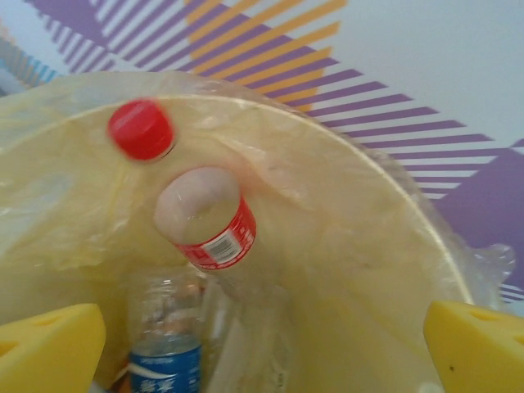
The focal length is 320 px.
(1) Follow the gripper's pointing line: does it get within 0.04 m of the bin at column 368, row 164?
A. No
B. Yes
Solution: A
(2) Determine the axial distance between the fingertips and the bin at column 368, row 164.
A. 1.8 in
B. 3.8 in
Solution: B
